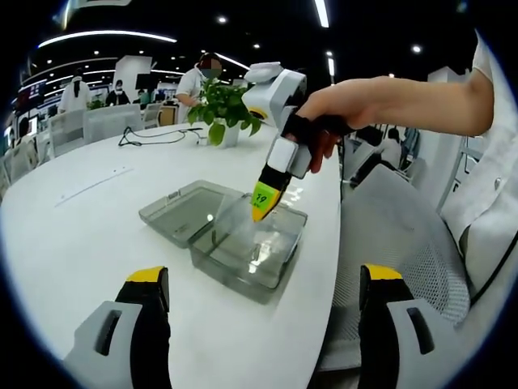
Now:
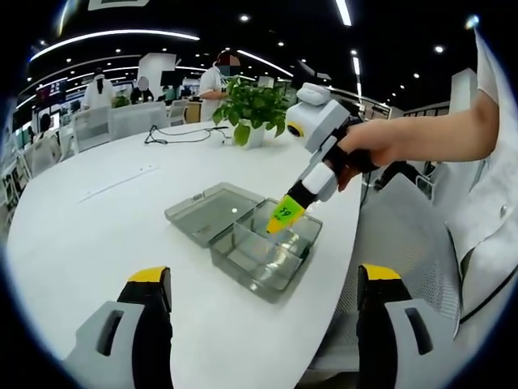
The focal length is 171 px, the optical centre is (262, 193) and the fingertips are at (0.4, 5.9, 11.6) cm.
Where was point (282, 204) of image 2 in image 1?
[256, 191]
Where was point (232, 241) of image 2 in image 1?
[213, 239]
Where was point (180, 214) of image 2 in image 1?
[156, 214]
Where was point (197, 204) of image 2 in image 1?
[173, 203]
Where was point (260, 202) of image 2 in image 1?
[239, 198]
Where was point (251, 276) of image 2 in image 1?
[237, 275]
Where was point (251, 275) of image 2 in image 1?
[236, 273]
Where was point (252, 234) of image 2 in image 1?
[234, 231]
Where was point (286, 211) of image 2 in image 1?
[262, 197]
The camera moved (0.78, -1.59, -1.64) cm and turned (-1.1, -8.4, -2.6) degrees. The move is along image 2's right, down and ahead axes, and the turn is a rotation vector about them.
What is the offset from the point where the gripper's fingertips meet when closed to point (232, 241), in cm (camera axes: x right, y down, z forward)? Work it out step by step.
Match in image 1: (213, 239)
Lens distortion: small
Corrected for the turn = (213, 239) rotated by (1.1, 8.4, 2.6) degrees = (238, 233)
Disparity in y = 233 - 241 = -8 px, too small to triangulate
Depth ~ 26.0 cm
Right of the camera ~ -4.7 cm
Down from the camera ~ 7.5 cm
From the fingertips = (right, down, depth) - fingertips = (-4.7, 7.5, 26.0) - (0.4, 5.9, 11.6) = (-5.1, 1.6, 14.4) cm
If I closed now, would that point be between the fingertips? no
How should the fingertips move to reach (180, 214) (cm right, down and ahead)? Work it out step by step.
Match in image 1: (156, 214)
Lens distortion: too large to triangulate
Depth ~ 27.4 cm
Right of the camera ~ -14.4 cm
Down from the camera ~ 3.6 cm
From the fingertips = (right, down, depth) - fingertips = (-14.4, 3.6, 27.4) - (0.4, 5.9, 11.6) = (-14.8, -2.3, 15.8) cm
If I closed now, would that point be between the fingertips? no
